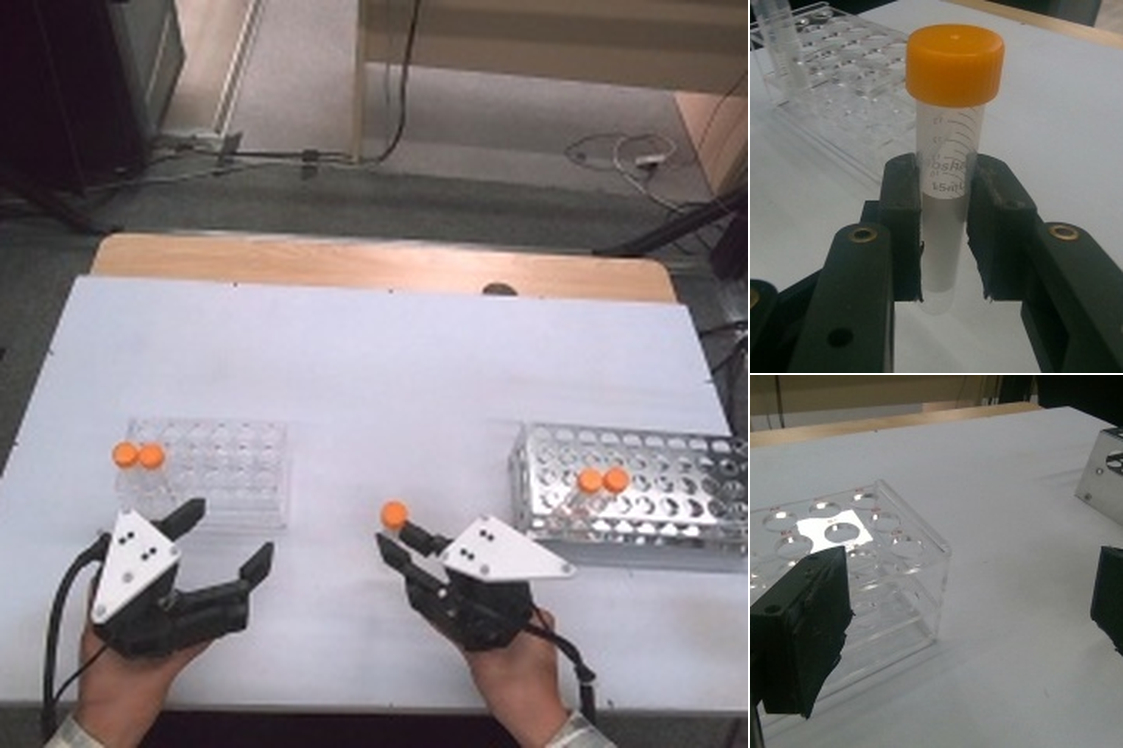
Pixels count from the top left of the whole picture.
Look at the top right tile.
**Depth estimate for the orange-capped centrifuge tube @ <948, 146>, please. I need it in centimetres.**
7.3 cm.

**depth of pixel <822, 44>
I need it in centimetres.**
24.3 cm.

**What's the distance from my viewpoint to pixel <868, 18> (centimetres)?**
47.8 cm.

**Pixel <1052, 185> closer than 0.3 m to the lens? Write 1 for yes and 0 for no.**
1

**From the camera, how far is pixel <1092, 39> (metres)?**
0.465 m.

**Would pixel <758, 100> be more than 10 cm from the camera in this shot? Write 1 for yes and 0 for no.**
1

